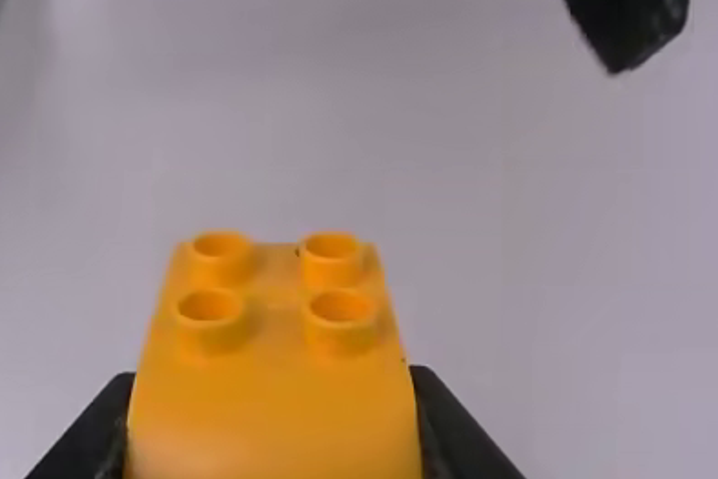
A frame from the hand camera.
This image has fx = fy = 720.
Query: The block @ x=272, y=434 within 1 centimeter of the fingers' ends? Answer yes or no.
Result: No
